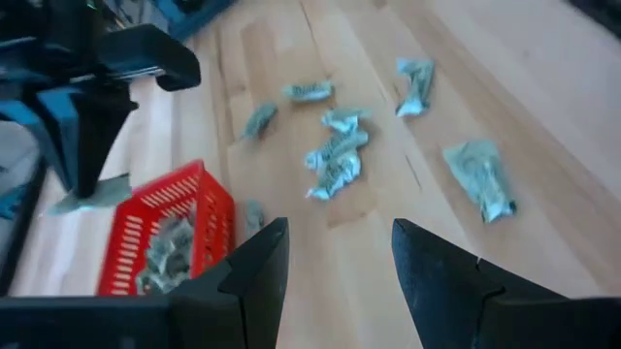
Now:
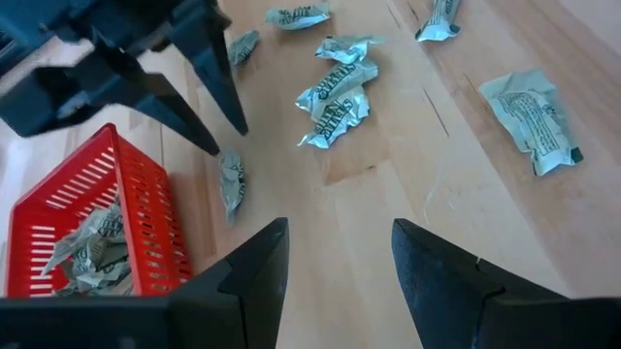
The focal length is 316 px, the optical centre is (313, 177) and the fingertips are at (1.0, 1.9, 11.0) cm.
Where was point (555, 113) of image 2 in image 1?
[497, 174]
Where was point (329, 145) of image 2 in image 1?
[329, 196]
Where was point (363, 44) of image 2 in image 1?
[355, 116]
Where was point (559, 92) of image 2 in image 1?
[501, 156]
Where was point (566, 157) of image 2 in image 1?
[504, 208]
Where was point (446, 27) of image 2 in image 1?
[419, 104]
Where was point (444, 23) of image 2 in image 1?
[417, 101]
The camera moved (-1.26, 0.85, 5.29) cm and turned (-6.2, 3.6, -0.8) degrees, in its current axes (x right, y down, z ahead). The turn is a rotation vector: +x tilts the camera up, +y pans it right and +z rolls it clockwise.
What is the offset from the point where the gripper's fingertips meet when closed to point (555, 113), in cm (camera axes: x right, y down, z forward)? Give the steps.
Same point in image 1: (497, 174)
Lens distortion: small
Without the rotation = (497, 174) rotated by (6.2, -3.6, 0.8) degrees = (473, 143)
Shift in x = 473 - 555 = -82 px
Pixels from centre = 473 - 313 = 160 px
Depth = (focal length × move right - pixels from centre × move ahead) / shift = (316 × (-1.26) - 160 × 5.29) / (-82) = (-398.16 - 846.4) / (-82) = -1244.56 / (-82) = 15.2 cm
Right of the camera ≈ 11.9 cm
Down from the camera ≈ -3.1 cm
From the fingertips = (right, down, depth) - fingertips = (11.9, -3.1, 15.2) - (1.0, 1.9, 11.0) = (10.9, -5.0, 4.2) cm
Between the fingers? no
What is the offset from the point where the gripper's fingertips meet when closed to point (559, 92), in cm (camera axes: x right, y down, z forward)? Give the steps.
Same point in image 1: (501, 156)
Lens distortion: small
Without the rotation = (501, 156) rotated by (6.2, -3.6, 0.8) degrees = (478, 125)
Shift in x = 478 - 559 = -81 px
Pixels from centre = 478 - 313 = 165 px
Depth = (focal length × move right - pixels from centre × move ahead) / shift = (316 × (-1.26) - 165 × 5.29) / (-81) = (-398.16 - 872.85) / (-81) = -1271.01 / (-81) = 15.7 cm
Right of the camera ≈ 12.4 cm
Down from the camera ≈ -4.3 cm
From the fingertips = (right, down, depth) - fingertips = (12.4, -4.3, 15.7) - (1.0, 1.9, 11.0) = (11.4, -6.2, 4.7) cm
Between the fingers? no
